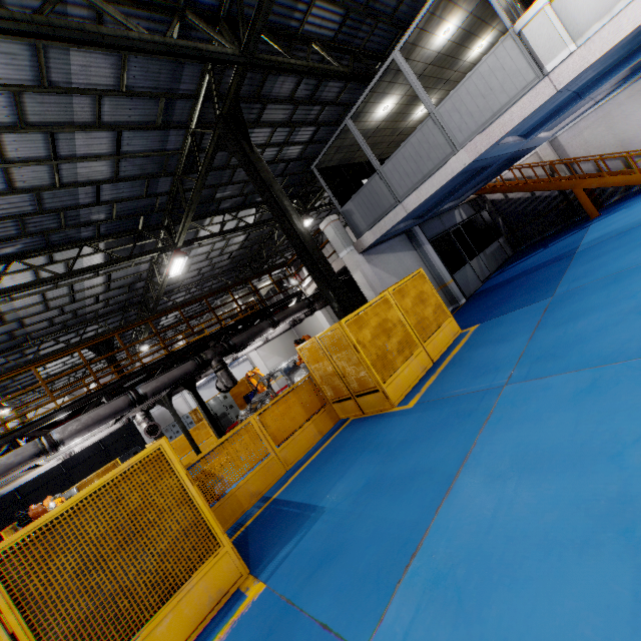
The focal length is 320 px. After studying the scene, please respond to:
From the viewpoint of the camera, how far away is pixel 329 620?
9.91ft

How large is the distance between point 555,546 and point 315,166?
11.3 metres

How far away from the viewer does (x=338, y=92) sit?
11609mm

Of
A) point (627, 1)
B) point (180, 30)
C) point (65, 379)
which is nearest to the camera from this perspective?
point (627, 1)

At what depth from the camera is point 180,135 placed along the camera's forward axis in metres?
9.25

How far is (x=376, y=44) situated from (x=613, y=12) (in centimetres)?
689

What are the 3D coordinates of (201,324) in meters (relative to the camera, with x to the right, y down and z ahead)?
(-5.61, 0.17, 15.16)

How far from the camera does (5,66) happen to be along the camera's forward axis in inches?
221

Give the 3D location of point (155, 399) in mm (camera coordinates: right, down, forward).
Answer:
(-6699, 3197, 13031)

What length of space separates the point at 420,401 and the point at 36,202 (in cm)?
1088

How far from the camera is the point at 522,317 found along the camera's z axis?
24.8ft

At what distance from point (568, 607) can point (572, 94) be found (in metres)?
11.2

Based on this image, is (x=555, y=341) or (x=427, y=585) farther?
(x=555, y=341)

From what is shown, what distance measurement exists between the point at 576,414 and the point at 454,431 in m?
1.57

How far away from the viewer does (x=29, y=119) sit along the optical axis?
6.60m

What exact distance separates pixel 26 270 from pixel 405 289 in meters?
12.2

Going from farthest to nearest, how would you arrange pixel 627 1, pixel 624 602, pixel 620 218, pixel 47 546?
pixel 620 218 > pixel 627 1 > pixel 47 546 > pixel 624 602

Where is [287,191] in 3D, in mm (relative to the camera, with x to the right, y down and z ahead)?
(-1688, -6676, 16625)

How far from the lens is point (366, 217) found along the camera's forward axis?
34.3 ft

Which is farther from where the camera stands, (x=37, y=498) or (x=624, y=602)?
(x=37, y=498)

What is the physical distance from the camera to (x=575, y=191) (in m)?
13.9

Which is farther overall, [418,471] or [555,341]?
[555,341]

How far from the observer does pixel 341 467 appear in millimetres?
5871
